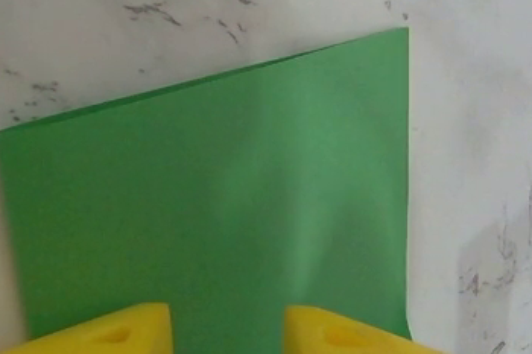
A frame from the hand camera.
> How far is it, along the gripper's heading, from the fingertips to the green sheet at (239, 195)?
Estimated 1.7 cm.
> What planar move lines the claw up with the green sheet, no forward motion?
The offset is 0.2 cm right and 1.6 cm up.
